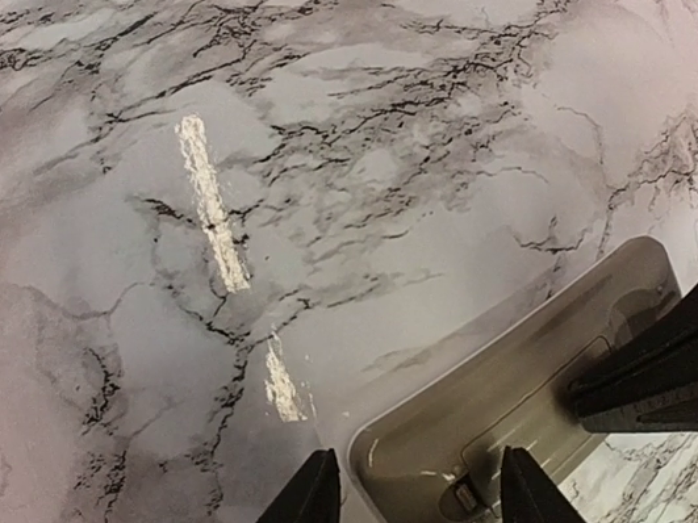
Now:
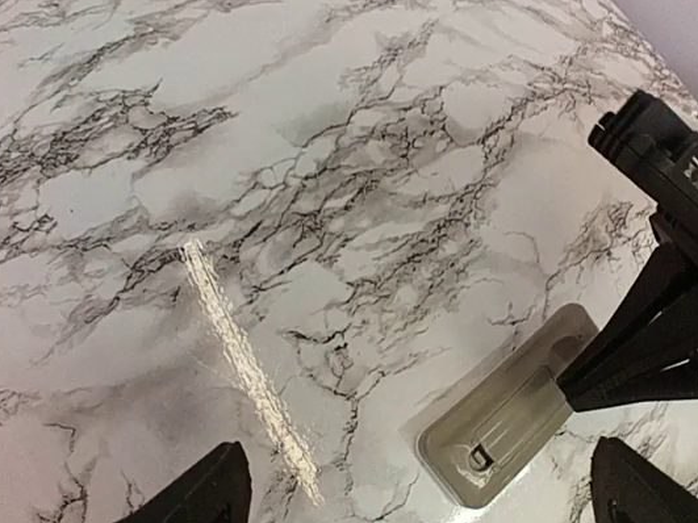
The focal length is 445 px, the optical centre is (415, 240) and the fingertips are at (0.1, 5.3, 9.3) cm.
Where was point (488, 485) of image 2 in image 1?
out of view
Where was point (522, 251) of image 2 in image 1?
[580, 141]
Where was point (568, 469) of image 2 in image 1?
[592, 500]
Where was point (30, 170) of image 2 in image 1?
out of view
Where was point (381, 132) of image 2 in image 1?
out of view
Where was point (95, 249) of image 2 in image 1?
out of view
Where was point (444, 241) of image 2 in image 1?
[462, 92]
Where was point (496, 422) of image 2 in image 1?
[507, 430]
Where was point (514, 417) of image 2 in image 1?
[539, 424]
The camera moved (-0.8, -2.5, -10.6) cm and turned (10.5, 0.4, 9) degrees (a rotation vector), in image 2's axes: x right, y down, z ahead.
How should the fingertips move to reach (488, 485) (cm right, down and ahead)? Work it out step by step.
Match in image 1: out of view, so can't triangulate
Depth by eye ≈ 18.5 cm
Right of the camera ≈ 3.4 cm
Down from the camera ≈ 11.5 cm
From the fingertips = (right, down, depth) - fingertips = (3.4, 11.5, 18.5) - (0.1, 5.3, 9.3) = (3.3, 6.2, 9.2) cm
If I closed now, would that point be between the fingertips? no
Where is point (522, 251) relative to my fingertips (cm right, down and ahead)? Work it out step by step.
Match in image 1: (580, 141)
Lens distortion: too large to triangulate
Depth by eye ≈ 27.6 cm
Right of the camera ≈ 6.8 cm
Down from the camera ≈ 0.7 cm
From the fingertips = (right, down, depth) - fingertips = (6.8, 0.7, 27.6) - (0.1, 5.3, 9.3) = (6.7, -4.6, 18.3) cm
If I closed now, would that point be between the fingertips? no
